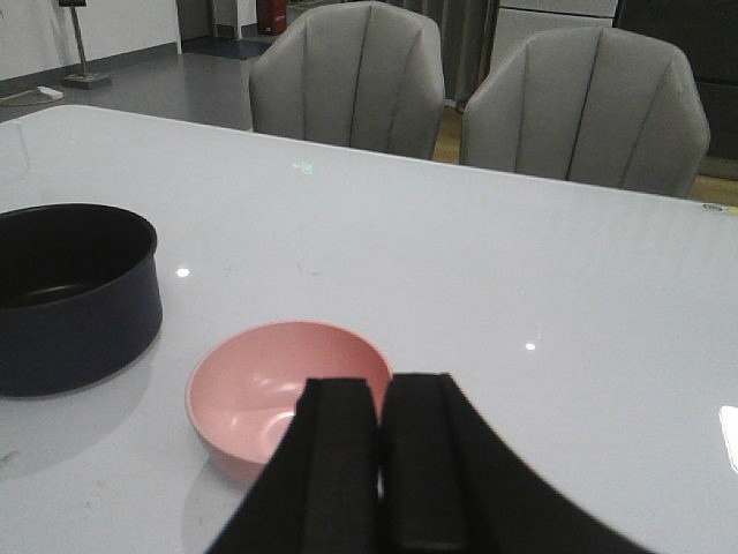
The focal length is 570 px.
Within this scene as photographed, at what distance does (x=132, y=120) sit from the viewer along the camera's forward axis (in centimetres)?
101.5

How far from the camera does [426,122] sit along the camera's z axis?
129.0 cm

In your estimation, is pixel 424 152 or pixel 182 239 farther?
pixel 424 152

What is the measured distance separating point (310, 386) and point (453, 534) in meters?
0.043

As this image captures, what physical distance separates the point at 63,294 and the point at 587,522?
55.7 cm

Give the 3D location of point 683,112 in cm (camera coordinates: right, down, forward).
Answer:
(61.9, -29.4, 111.7)

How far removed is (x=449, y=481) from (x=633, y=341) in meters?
0.500

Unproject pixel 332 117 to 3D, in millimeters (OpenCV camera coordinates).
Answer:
(-84, -377, 1463)

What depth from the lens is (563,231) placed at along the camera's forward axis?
71.8cm

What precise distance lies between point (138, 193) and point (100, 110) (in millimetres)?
409

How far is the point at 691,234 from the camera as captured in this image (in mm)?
723

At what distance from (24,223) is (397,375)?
49.7 cm

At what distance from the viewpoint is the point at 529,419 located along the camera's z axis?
43.4 cm

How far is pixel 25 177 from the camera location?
0.783m

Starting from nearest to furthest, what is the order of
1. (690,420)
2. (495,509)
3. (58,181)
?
1. (495,509)
2. (690,420)
3. (58,181)

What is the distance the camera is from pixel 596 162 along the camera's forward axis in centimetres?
125.8

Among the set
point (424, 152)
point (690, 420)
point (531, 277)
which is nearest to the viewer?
point (690, 420)

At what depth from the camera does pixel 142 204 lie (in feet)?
2.376

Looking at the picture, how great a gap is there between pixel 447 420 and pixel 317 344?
13.14 inches

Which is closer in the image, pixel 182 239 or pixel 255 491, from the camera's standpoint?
pixel 255 491

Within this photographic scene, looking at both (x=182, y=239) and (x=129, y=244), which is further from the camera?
(x=182, y=239)

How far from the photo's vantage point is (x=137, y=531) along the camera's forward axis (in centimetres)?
33.8

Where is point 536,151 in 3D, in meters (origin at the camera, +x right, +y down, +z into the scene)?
(0.389, -0.254, 1.294)
